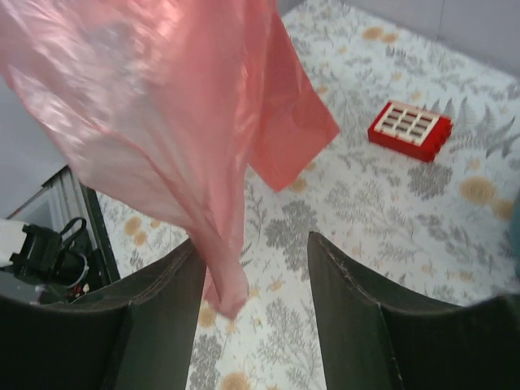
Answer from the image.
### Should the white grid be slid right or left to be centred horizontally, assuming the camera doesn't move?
Left.

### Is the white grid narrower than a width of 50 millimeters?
Nope.

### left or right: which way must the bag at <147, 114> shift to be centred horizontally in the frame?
Right.

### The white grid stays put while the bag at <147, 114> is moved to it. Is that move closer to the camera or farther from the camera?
Farther.

